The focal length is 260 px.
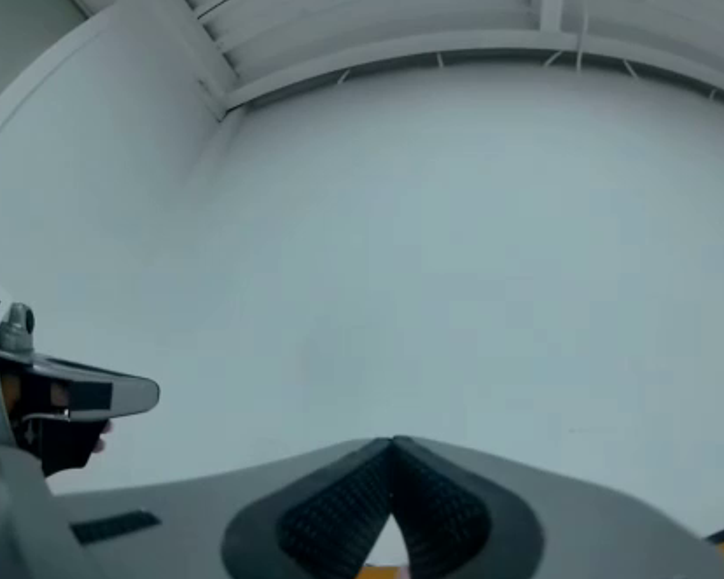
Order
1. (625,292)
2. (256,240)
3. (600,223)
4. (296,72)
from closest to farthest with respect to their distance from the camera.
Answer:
(625,292), (600,223), (256,240), (296,72)

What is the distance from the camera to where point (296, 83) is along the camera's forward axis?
4.546 ft

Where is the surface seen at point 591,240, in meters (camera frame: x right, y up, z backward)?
(0.669, 0.154, -0.602)

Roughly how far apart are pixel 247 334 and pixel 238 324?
6.1cm

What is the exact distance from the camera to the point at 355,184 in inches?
37.68

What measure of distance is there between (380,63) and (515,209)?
4.018 feet

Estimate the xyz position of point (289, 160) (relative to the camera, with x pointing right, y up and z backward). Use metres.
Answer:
(-0.342, 0.594, -1.152)

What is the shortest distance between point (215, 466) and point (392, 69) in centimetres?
201.1

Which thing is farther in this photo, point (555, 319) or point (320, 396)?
point (320, 396)

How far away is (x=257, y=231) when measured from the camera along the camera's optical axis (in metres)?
1.03

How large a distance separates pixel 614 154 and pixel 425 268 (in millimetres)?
877

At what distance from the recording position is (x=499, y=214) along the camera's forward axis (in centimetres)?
73.0

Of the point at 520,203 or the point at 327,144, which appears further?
the point at 327,144

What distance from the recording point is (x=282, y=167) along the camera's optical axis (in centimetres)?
114.7

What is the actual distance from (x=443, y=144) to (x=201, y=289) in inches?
43.64

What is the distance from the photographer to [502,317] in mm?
618

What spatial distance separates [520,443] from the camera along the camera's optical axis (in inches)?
19.30

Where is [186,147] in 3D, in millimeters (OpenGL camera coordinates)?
(-1017, 806, -1301)

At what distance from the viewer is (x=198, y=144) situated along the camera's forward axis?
137.5cm

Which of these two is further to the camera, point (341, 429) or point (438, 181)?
point (438, 181)

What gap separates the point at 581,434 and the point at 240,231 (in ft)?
4.35

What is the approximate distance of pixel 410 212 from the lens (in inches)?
32.81

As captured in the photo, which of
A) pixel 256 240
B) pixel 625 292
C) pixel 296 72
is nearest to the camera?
pixel 625 292
